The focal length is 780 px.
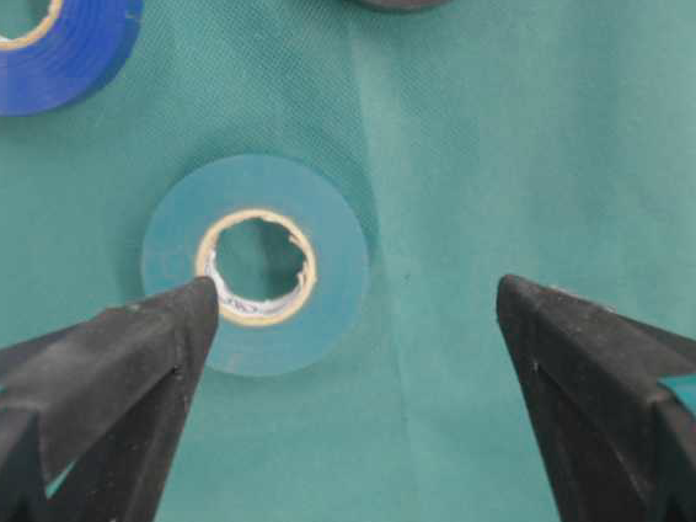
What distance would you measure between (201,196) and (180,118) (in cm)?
2.7

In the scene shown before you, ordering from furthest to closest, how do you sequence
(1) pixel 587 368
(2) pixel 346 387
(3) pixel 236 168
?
(2) pixel 346 387 > (3) pixel 236 168 > (1) pixel 587 368

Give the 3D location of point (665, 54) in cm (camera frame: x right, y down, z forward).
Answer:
(10.4, -6.7, 25.4)

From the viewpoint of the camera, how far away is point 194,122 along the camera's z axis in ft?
0.835

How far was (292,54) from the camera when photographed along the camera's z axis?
9.90 inches

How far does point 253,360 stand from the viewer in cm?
25.2

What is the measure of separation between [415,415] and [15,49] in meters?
0.174

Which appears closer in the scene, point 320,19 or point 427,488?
point 320,19

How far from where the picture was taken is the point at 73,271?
262mm

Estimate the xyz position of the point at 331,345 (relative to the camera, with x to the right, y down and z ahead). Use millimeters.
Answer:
(-5, 27, 250)

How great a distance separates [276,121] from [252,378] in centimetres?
8.8

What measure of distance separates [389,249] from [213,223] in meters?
0.059

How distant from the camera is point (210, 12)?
24.9 centimetres

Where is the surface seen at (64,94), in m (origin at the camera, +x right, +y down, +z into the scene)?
(-0.085, -0.050, 0.235)

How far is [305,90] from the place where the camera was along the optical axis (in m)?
0.253

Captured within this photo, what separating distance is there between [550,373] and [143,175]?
0.164 meters

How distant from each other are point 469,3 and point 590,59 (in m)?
0.044

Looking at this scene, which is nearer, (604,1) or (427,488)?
(604,1)

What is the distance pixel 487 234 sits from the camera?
263 mm

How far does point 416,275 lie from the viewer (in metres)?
0.265

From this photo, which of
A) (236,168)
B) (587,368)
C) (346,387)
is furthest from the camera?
(346,387)

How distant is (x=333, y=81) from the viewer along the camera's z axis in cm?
25.3
